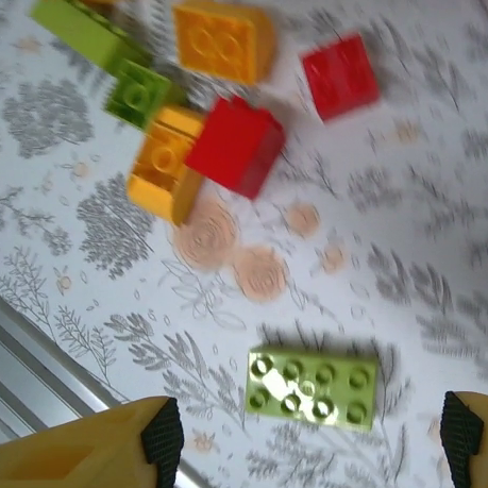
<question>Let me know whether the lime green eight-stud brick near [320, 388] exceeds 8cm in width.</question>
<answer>No</answer>
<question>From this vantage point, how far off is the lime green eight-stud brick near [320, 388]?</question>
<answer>~19.6cm</answer>
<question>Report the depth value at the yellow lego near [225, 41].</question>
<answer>~21.0cm</answer>
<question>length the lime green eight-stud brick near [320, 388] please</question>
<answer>~6.3cm</answer>
